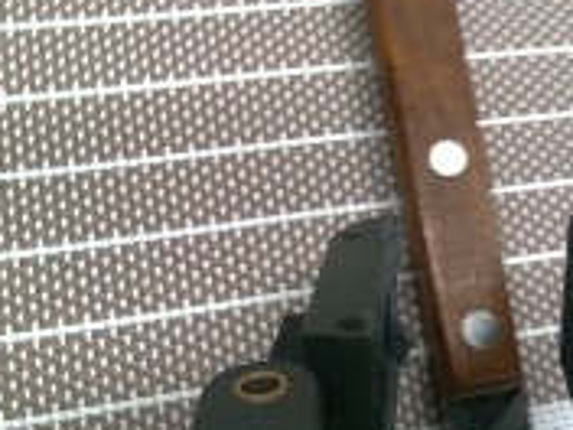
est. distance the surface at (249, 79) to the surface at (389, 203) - 0.032 m
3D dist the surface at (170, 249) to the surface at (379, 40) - 0.048 m
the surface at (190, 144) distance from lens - 0.123 m
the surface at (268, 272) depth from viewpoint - 0.116 m
